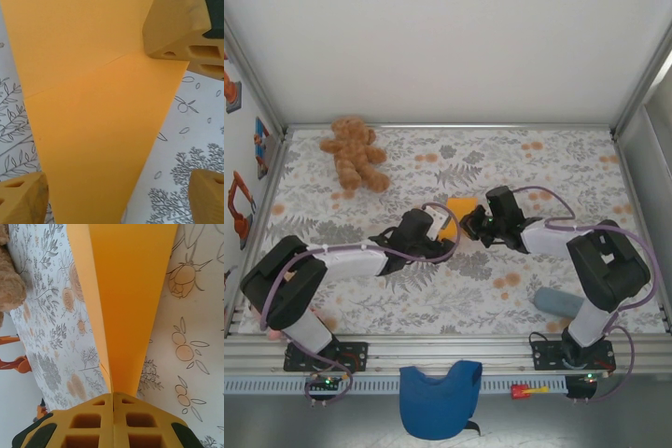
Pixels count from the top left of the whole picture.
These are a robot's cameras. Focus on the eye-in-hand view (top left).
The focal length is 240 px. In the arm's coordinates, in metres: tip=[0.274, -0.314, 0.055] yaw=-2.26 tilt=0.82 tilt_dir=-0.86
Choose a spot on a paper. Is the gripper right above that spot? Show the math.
Paper: at (98, 148)
Going straight down, the gripper lands at: (114, 183)
Error right in the picture ≈ -0.008 m
Error up in the picture ≈ 0.014 m
Picture right, in the arm's axes = (cos(yaw), sin(yaw)) = (cos(-2.26), sin(-2.26)) = (-0.636, -0.772)
Picture up, in the arm's axes = (-sin(yaw), cos(yaw)) = (0.772, -0.636)
Move = error right × picture right + error up × picture up = -0.008 × (-0.636, -0.772) + 0.014 × (0.772, -0.636) = (0.016, -0.003) m
New position = tip + move = (0.274, -0.314) + (0.016, -0.003) = (0.290, -0.317) m
Distance to move = √(0.016² + (-0.003)²) = 0.016 m
Lined up (within 0.02 m)? 0.016 < 0.02, so yes
